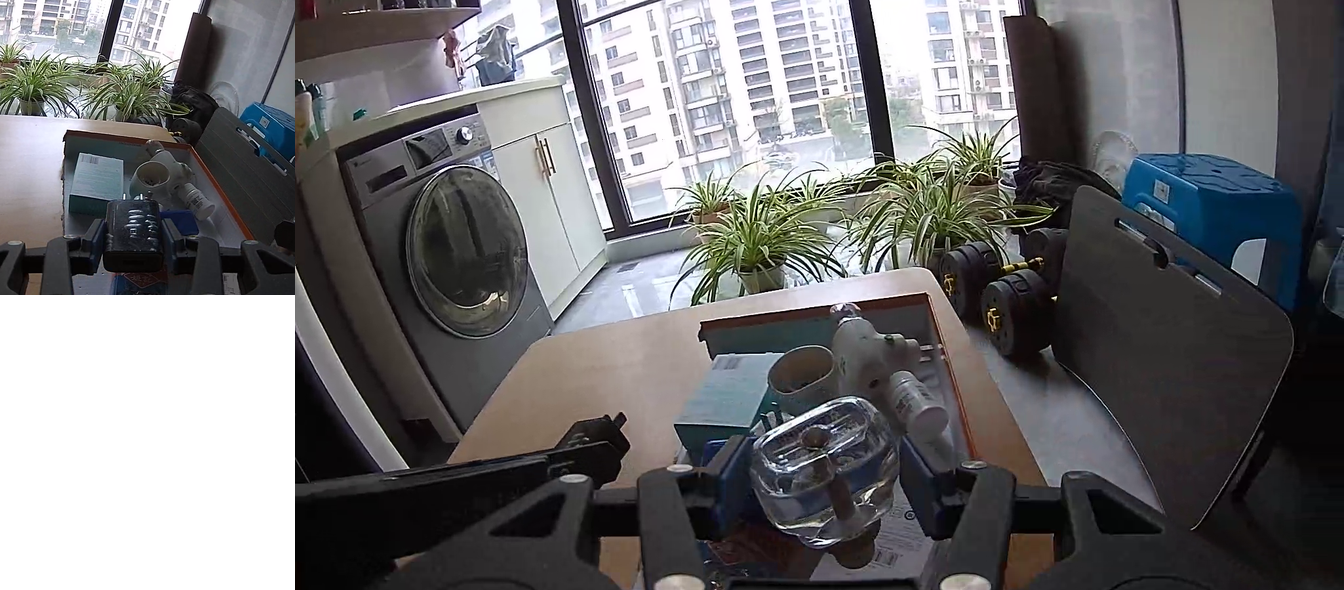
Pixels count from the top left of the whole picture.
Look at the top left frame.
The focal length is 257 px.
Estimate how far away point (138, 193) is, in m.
0.320
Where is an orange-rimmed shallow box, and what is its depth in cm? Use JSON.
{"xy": [214, 185], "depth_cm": 37.9}
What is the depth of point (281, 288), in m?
0.060
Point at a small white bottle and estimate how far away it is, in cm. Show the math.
Position in the image: (198, 199)
Edge pixels: (180, 186), (209, 216)
Apparent size = sqrt((209 - 180)**2 + (216 - 186)**2) = 42 px
Real size ~ 6.3 cm
Depth = focal length * real size / apparent size = 257 * 6.3 / 42 = 38.5 cm
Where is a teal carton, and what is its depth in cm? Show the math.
Position in the image: (97, 182)
Edge pixels: (72, 181), (123, 191)
Apparent size = sqrt((123 - 72)**2 + (191 - 181)**2) = 52 px
Real size ~ 6.7 cm
Depth = focal length * real size / apparent size = 257 * 6.7 / 52 = 33.1 cm
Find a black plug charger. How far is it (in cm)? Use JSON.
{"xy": [133, 230], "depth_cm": 13.7}
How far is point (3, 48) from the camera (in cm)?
133.9
